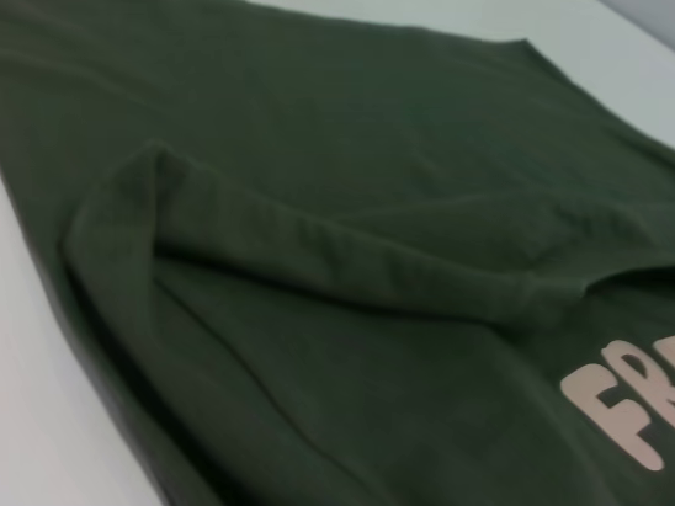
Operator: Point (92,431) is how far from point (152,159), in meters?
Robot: 0.14m
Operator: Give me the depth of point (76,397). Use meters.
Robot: 0.22m
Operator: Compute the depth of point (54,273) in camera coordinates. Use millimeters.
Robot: 258mm
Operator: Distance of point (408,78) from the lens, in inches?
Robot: 21in
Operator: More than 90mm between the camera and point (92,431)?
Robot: yes
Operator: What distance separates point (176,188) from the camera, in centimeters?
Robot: 32cm
